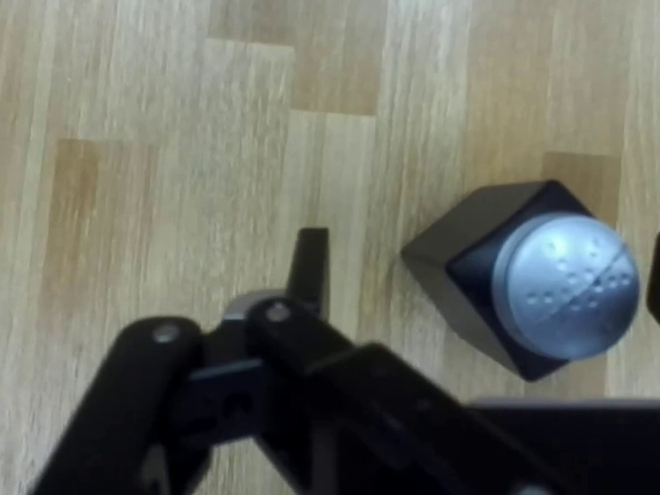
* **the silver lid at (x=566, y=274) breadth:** 3.0 cm.
